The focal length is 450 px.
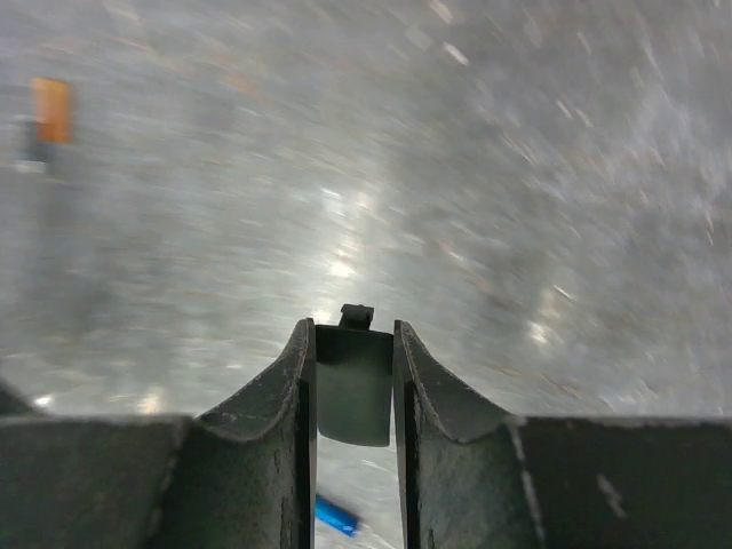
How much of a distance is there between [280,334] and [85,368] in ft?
0.581

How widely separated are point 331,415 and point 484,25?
21.1 centimetres

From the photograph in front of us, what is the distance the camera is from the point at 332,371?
0.144 metres

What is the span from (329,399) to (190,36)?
26.3cm

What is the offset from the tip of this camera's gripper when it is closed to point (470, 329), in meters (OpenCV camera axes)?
(0.062, 0.013, 0.103)

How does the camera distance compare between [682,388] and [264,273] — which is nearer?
[682,388]

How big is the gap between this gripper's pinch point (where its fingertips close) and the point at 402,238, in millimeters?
119

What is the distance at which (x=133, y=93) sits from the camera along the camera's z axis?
0.307 meters

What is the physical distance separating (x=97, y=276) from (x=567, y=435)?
36.9 cm

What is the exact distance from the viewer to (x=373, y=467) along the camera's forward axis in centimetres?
27.8

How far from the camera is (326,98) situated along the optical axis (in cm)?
26.5

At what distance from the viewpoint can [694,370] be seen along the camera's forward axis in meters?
0.220

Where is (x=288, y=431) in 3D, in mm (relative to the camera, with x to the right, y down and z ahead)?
(-12, 25, 73)

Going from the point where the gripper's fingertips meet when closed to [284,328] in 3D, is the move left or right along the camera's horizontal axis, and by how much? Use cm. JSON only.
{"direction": "left", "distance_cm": 4.9}

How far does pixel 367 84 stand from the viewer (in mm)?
256

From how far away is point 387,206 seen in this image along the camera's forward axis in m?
0.260

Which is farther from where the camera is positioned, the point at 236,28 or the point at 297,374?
the point at 236,28

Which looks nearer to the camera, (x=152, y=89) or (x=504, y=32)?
(x=504, y=32)

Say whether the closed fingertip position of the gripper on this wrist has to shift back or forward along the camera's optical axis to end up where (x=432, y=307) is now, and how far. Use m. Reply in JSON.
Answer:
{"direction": "forward", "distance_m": 0.108}

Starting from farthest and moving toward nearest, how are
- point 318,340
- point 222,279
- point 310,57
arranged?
point 222,279 > point 310,57 > point 318,340

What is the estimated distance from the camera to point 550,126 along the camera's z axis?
22.9 centimetres

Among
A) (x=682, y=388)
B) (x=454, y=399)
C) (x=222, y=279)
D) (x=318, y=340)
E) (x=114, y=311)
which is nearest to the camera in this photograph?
(x=454, y=399)

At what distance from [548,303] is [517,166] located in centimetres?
7.5

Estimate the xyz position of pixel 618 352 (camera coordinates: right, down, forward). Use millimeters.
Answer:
(132, 40, 230)

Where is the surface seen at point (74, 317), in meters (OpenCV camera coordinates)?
(-0.224, 0.033, 0.344)

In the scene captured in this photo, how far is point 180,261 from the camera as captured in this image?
1.010ft

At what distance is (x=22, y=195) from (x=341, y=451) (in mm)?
316
